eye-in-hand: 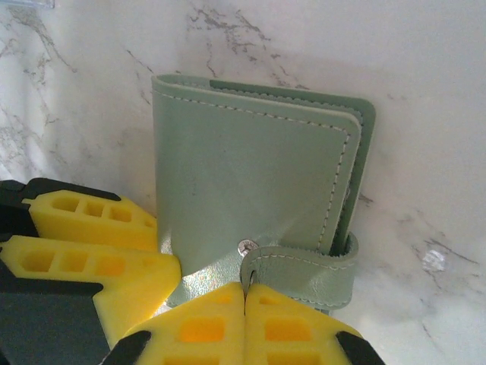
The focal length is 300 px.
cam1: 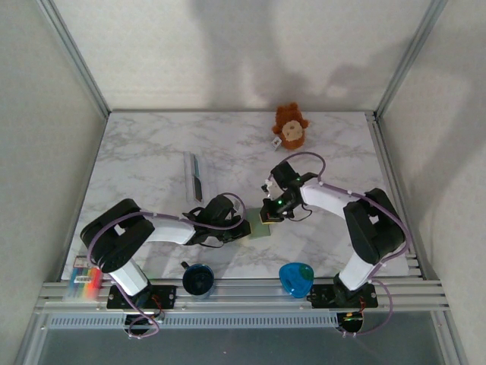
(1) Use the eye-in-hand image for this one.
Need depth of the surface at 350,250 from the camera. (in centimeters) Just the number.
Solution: 9.4
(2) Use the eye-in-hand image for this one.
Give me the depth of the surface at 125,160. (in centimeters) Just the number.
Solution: 15.2
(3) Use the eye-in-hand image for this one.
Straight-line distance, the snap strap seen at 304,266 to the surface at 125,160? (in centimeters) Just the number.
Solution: 10.5
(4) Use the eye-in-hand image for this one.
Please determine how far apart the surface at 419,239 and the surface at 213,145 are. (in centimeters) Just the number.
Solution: 7.1
